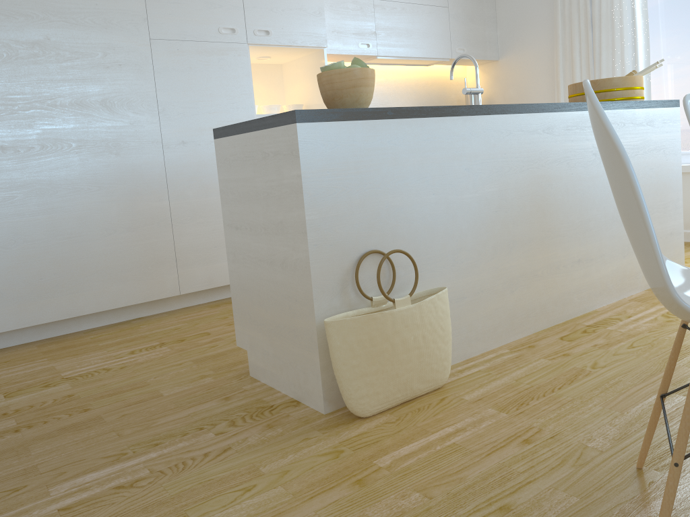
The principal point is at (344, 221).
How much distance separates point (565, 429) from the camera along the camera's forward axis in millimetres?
1640

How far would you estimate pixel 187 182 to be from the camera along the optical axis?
3.45 metres

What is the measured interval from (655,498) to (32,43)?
3.15 m

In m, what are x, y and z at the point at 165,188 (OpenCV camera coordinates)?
(-1.02, -0.18, 3.38)

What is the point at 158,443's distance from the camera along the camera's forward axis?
5.83 ft

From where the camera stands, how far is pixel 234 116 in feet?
11.9

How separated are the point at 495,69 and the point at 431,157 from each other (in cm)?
360

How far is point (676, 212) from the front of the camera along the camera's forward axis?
3186mm

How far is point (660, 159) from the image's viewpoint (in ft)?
10.1

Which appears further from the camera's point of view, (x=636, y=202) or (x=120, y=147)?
(x=120, y=147)

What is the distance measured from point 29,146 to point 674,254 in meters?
3.38

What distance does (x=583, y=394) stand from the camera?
1853 millimetres

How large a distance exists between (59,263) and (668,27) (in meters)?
4.25

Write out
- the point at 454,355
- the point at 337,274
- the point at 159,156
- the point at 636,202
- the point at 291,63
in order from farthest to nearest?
the point at 291,63 > the point at 159,156 > the point at 454,355 > the point at 337,274 > the point at 636,202

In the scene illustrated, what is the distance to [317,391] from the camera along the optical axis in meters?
1.89

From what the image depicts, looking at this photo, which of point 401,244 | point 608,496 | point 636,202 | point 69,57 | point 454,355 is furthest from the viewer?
point 69,57

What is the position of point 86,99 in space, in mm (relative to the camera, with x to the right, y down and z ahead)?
(-1351, -633, 3118)

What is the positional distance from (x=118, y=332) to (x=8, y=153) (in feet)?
3.43

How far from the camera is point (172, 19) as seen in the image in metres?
3.37

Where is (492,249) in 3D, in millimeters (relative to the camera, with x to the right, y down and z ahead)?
(573, 111, 2321)

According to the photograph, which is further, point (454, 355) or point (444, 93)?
point (444, 93)

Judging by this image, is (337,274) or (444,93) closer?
(337,274)

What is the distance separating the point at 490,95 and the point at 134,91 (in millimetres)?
3337
